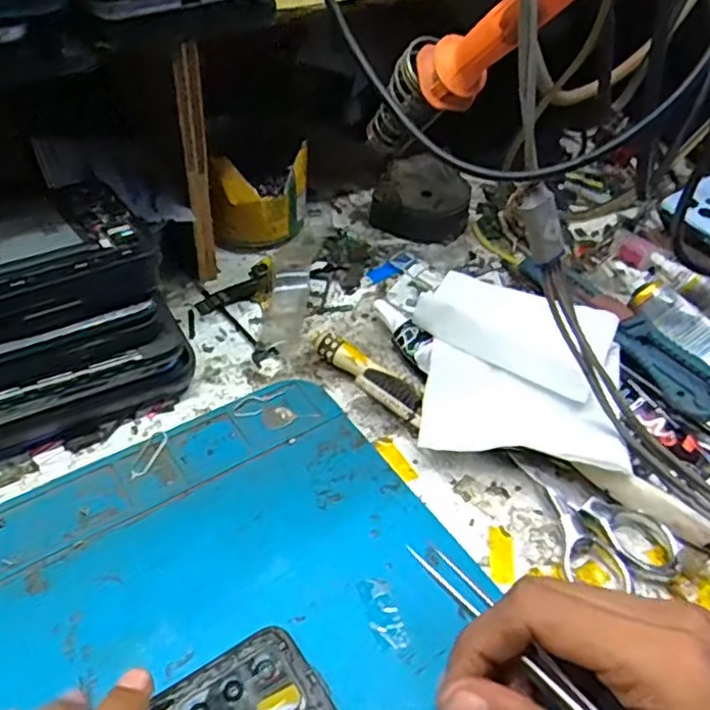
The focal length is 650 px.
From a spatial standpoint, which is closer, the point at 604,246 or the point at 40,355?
the point at 40,355

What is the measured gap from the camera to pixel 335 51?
561 millimetres

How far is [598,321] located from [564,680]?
18.6 centimetres

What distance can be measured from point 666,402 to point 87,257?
269 mm

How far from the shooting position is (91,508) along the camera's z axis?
0.871ft

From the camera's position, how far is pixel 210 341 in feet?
1.126

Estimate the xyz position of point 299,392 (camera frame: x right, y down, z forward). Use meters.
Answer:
(-0.027, 0.018, 0.320)

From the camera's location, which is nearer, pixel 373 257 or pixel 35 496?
pixel 35 496

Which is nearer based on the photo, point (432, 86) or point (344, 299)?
point (432, 86)

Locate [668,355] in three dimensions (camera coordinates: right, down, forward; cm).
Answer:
(16.1, 0.0, 33.3)

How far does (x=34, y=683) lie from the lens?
220mm

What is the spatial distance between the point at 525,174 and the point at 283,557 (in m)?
0.176

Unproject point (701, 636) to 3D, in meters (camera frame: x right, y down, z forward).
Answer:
(0.098, 0.080, 0.184)

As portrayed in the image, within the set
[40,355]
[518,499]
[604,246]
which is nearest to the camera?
[40,355]

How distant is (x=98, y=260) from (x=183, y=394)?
3.57 inches

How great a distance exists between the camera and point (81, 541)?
25.5 centimetres

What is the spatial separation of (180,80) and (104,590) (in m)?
0.219

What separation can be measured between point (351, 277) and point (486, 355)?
4.15 inches

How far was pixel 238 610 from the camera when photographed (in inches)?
9.56

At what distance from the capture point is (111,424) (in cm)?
30.0

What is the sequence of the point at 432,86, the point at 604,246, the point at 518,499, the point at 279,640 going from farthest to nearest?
the point at 604,246, the point at 432,86, the point at 518,499, the point at 279,640

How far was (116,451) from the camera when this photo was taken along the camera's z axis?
11.39 inches

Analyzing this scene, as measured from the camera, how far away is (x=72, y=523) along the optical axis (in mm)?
260
